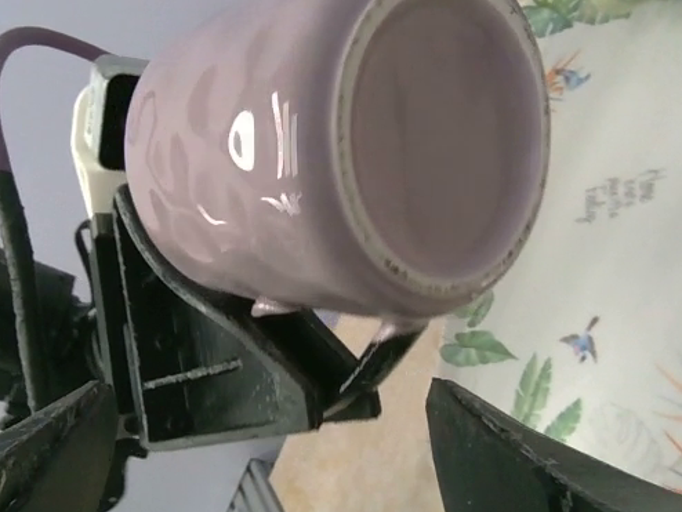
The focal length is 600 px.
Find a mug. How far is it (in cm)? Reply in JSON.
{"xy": [337, 123], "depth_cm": 11.1}
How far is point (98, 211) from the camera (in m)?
0.24
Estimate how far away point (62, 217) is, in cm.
65.1
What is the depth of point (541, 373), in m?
0.42
